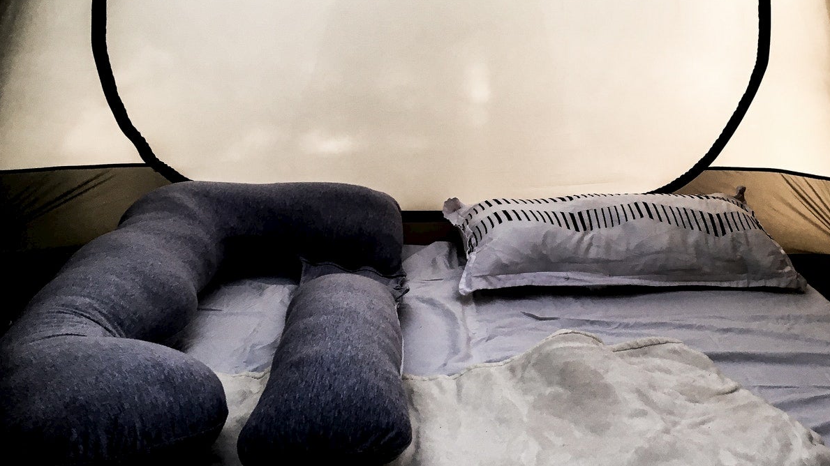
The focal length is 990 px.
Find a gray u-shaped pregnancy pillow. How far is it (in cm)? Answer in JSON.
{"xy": [165, 398], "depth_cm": 138.2}
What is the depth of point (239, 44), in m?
2.287
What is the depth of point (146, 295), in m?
1.673
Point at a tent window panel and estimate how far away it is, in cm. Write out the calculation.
Position in the image: (426, 67)
Edges: (112, 56), (747, 77)
Apparent size = sqrt((747 - 112)^2 + (77 - 56)^2) = 635 px
Actual size: about 151.6 cm
Depth = focal length * actual size / apparent size = 990 * 151.6 / 635 = 236.4 cm
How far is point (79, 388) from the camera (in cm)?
135.2
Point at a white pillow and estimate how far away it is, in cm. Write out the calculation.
Position in the image: (617, 243)
Edges: (462, 237), (781, 250)
Apparent size = sqrt((781 - 462)^2 + (250 - 237)^2) = 319 px
Actual size: about 68.2 cm
Depth = focal length * actual size / apparent size = 990 * 68.2 / 319 = 211.7 cm
